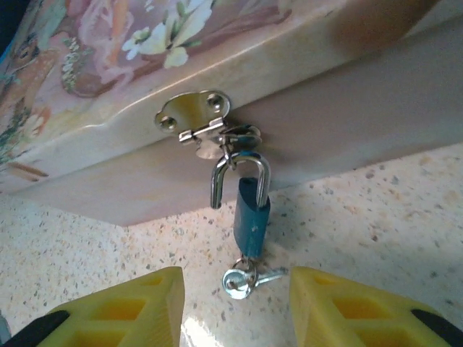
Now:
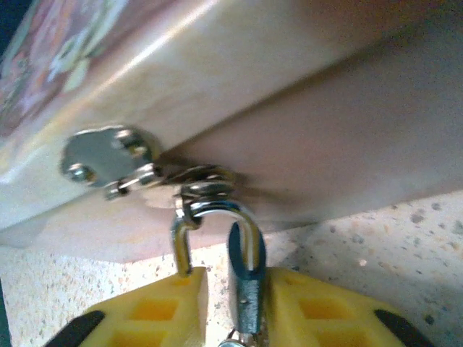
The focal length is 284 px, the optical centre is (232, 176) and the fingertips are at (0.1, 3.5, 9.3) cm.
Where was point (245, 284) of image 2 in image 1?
[256, 216]
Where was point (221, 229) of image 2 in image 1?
[228, 186]
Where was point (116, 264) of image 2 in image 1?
[118, 227]
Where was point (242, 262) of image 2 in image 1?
[255, 199]
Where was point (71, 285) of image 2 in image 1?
[68, 249]
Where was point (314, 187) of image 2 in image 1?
[307, 149]
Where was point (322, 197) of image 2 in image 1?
[310, 158]
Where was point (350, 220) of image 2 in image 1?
[324, 179]
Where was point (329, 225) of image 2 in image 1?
[309, 183]
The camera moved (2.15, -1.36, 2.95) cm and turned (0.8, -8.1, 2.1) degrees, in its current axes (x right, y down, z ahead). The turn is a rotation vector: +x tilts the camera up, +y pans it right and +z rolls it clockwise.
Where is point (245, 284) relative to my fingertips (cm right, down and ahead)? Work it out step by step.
Match in image 1: (256, 216)
Lens distortion: small
Without the rotation = (256, 216) rotated by (-0.8, 8.1, -2.1) degrees = (299, 219)
Parallax in y = 219 − 284 = -65 px
Pixels from centre = 219 − 176 = 43 px
Depth = (focal length × move down − pixels from centre × move ahead) / parallax = (284 × (-1.36) − 43 × 2.95) / (-65) = (-386.24 − 126.85) / (-65) = -513.09 / (-65) = 7.9 cm
Right of the camera = (x − centre x) × depth / focal length = (245 − 232) × 7.9 / 284 = 0.4 cm
Down from the camera = (y − centre y) × depth / focal length = (284 − 176) × 7.9 / 284 = 3.0 cm
Offset = (right, down, depth) − fingertips = (0.4, 3.0, 7.9) − (0.1, 3.5, 9.3) = (0.3, -0.5, -1.4) cm
Is that point where the fingertips would close? maybe
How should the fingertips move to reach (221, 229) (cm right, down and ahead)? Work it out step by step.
Match in image 1: (228, 186)
Lens distortion: small
Without the rotation = (228, 186) rotated by (-0.8, 8.1, -2.1) degrees = (269, 189)
Parallax in x = 269 − 221 = 48 px
Pixels from centre = 269 − 232 = 37 px
Depth = (focal length × move right − pixels from centre × move ahead) / parallax = (284 × 2.15 − 37 × 2.95) / 48 = (610.6 − 109.15) / 48 = 501.45 / 48 = 10.4 cm
Right of the camera = (x − centre x) × depth / focal length = (221 − 232) × 10.4 / 284 = -0.4 cm
Down from the camera = (y − centre y) × depth / focal length = (229 − 176) × 10.4 / 284 = 1.9 cm
Offset = (right, down, depth) − fingertips = (-0.4, 1.9, 10.4) − (0.1, 3.5, 9.3) = (-0.5, -1.6, 1.1) cm
Is that point where the fingertips would close? no
